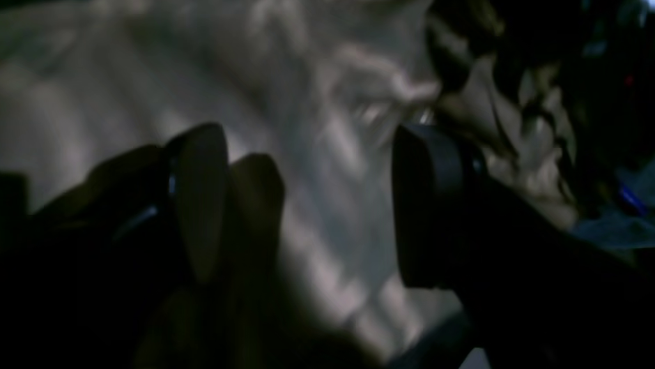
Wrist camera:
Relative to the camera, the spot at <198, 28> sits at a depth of 16.5 cm.
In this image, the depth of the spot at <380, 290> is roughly 18.4 cm.
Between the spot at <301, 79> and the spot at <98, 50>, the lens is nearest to the spot at <98, 50>.
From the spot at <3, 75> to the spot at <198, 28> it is 7.4 cm.
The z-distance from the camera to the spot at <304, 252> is 17.4 cm.
